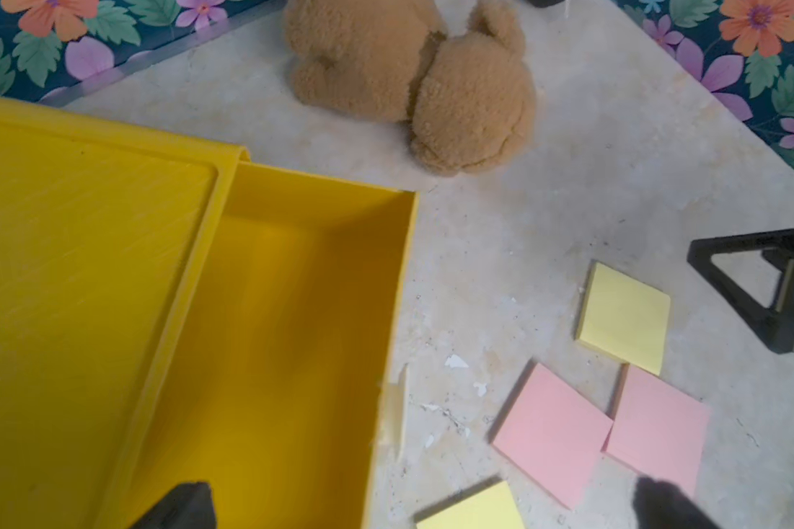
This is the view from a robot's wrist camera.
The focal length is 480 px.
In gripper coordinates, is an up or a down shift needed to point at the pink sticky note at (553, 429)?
Go down.
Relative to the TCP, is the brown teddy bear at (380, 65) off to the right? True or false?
false
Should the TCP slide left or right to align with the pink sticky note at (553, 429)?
From what I can see, right.
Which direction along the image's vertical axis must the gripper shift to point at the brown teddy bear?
Direction: up.
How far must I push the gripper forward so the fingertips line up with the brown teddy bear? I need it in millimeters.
Something like 369 millimetres.
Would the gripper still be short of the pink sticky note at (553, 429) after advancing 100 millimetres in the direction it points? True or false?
true
